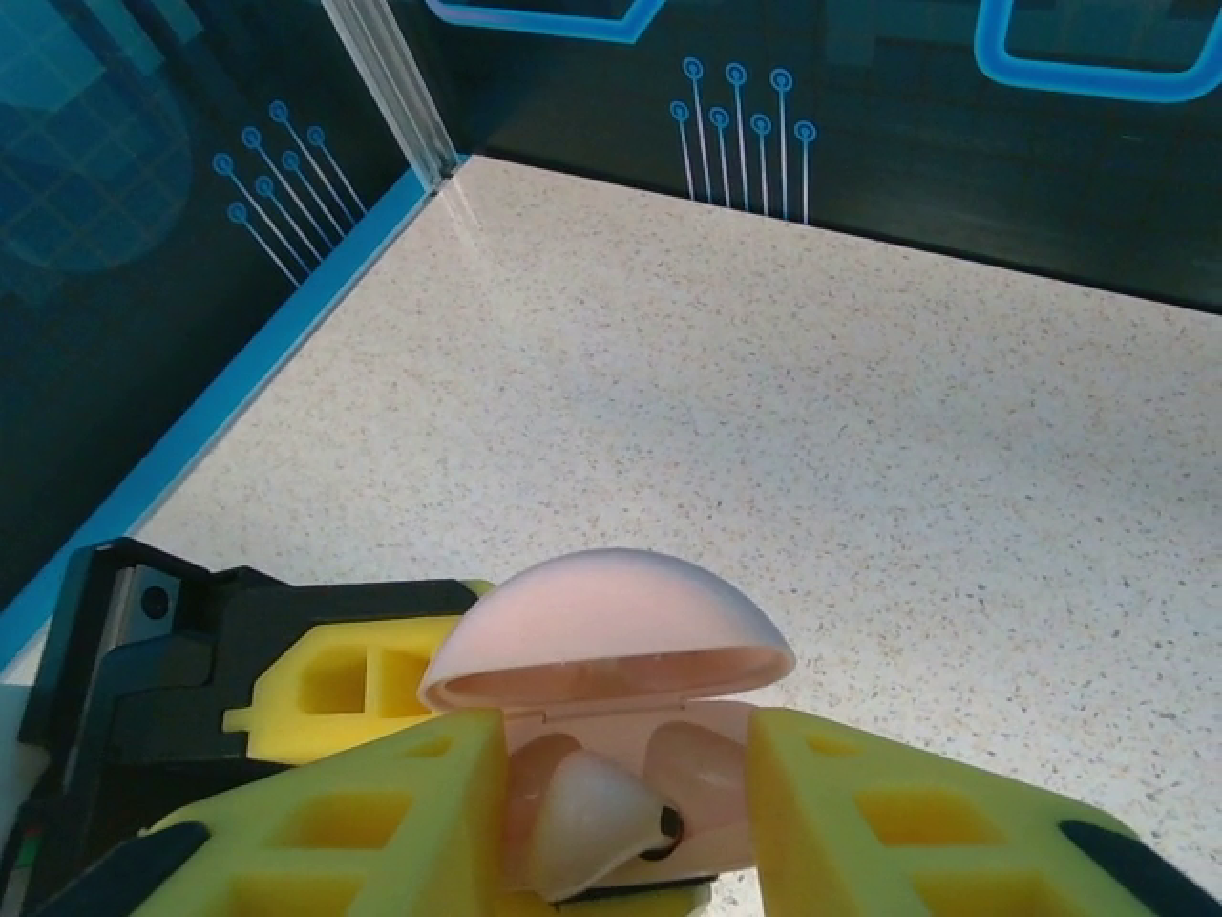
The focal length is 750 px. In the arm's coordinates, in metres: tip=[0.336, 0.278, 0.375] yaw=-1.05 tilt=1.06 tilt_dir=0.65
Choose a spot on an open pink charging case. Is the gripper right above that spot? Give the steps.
Open pink charging case: pixel (608, 640)
Going straight down, the gripper lands at: (626, 746)
Offset right in the picture ≈ 0.001 m
Offset up in the picture ≈ 0.008 m
Picture right, in the arm's axes = (cos(yaw), sin(yaw)) = (cos(-1.05), sin(-1.05)) = (0.498, -0.867)
Picture up, in the arm's axes = (-sin(yaw), cos(yaw)) = (0.867, 0.498)
Move = offset right · picture right + offset up · picture up = 0.001 · (0.498, -0.867) + 0.008 · (0.867, 0.498) = (0.007, 0.003) m
New position = tip + move = (0.336, 0.278) + (0.007, 0.003) = (0.343, 0.281) m
Length of the move = √(0.007² + 0.003²) = 0.008 m
Lined up (within 0.02 m)? 0.008 < 0.02, so yes
